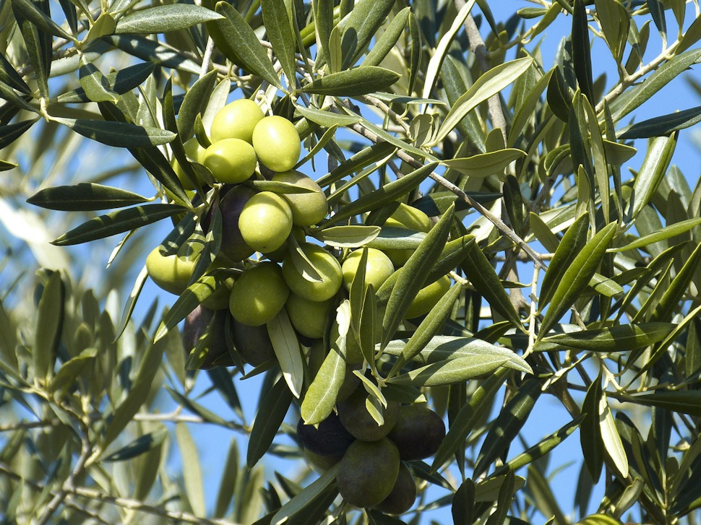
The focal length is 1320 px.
depth to the narrow green leaf near (x=415, y=274)	444 mm.
depth reading for the ripening olive near (x=232, y=222)	462 mm.
distance from the narrow green leaf near (x=415, y=274) to the ripening olive near (x=232, y=222)	68 mm.
camera-to-surface at (x=331, y=336) distance	473 mm.
depth reading for the surface at (x=240, y=203)	462 mm.
camera-to-surface at (x=364, y=84) distance	459 mm.
lens-to-surface at (x=414, y=432) distance	515 mm.
